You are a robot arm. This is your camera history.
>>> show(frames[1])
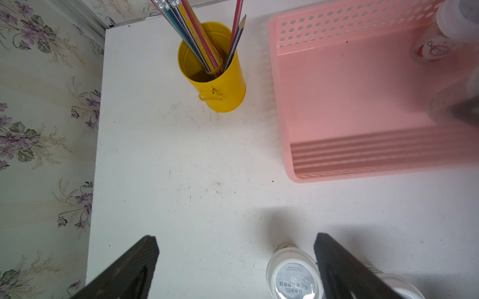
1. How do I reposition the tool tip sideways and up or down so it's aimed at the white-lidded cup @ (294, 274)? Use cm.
right by 7.4 cm; down by 14.4 cm
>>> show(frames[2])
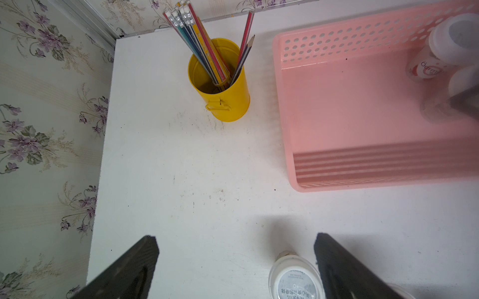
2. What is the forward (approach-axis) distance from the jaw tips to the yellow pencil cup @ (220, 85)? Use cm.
24.2 cm
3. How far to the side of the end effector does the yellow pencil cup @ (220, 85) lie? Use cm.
left by 2.8 cm
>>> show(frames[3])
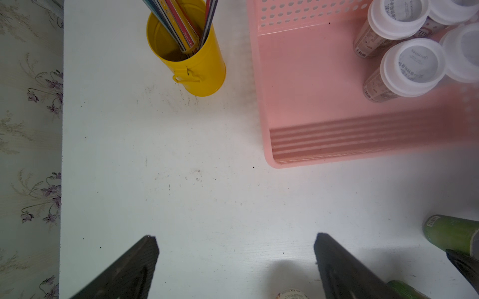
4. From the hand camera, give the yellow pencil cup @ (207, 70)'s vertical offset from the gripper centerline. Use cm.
up by 7.1 cm
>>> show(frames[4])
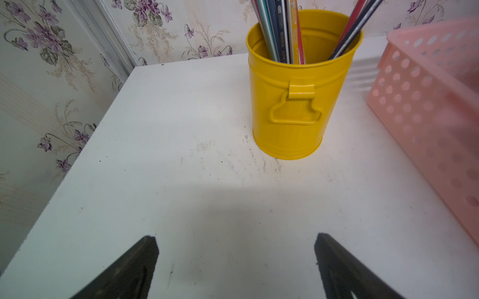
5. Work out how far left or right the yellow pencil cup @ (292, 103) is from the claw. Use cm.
right by 4.4 cm
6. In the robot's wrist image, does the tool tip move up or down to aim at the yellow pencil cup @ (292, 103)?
up
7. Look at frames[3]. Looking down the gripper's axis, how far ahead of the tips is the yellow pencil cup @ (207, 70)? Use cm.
21.6 cm
